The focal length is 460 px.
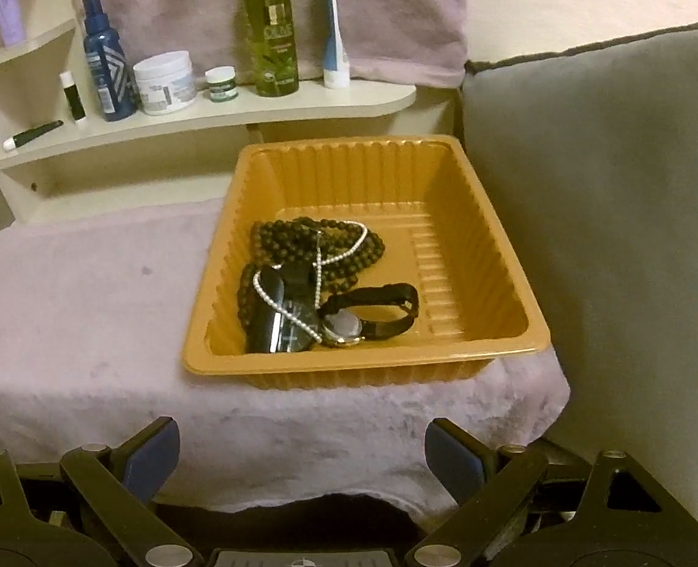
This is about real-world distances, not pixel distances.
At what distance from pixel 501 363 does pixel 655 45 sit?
0.262 metres

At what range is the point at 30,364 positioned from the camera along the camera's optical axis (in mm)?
313

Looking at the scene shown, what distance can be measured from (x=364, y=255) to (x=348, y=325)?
0.081 meters

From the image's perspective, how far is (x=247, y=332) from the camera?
299 millimetres

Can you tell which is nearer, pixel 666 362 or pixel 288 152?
pixel 666 362

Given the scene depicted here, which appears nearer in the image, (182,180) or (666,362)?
(666,362)

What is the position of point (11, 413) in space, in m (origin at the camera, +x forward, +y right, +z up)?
(0.312, -0.299, -0.112)

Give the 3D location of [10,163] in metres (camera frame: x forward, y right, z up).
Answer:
(0.425, -0.401, 0.154)

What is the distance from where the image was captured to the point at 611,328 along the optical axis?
0.286 m

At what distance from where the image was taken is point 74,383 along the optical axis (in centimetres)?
30.1

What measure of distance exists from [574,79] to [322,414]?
0.323 meters

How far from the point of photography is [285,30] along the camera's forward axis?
0.401 m

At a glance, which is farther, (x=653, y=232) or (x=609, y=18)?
(x=609, y=18)

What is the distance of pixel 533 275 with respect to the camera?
0.356 m

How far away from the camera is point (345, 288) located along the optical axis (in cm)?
35.5

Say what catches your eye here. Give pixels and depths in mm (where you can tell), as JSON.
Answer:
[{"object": "grey cushion", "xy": [629, 234], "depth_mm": 267}, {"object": "dark bead necklace", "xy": [298, 244]}, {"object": "watch", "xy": [365, 317], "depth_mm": 337}, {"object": "fine chain", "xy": [292, 318]}, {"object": "orange tray", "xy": [479, 234], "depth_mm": 335}, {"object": "lilac cloth", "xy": [71, 320], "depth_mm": 349}]

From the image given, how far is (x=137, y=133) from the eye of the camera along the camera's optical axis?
425 millimetres

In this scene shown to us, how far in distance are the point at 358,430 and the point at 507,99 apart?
314 mm
